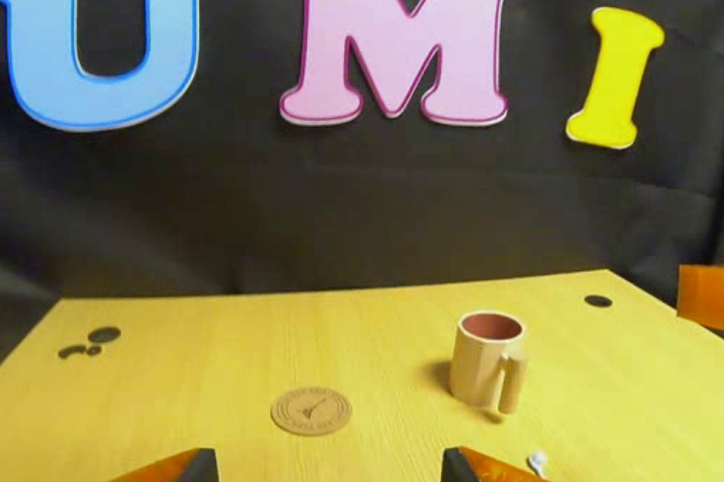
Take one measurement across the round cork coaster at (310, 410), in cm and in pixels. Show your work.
Actual size ≈ 9.4 cm
Edges: (270, 411), (352, 411)
Apparent size = 352 - 270 = 82 px
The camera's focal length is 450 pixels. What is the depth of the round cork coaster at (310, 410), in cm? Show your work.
Distance = focal length · actual size / apparent size = 450 · 9.4 / 82 = 51.6 cm
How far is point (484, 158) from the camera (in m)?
0.72
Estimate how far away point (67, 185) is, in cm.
63.8
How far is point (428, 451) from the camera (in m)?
0.43
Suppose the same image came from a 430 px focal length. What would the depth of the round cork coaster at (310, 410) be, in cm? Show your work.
Distance = focal length · actual size / apparent size = 430 · 9.4 / 82 = 49.3 cm
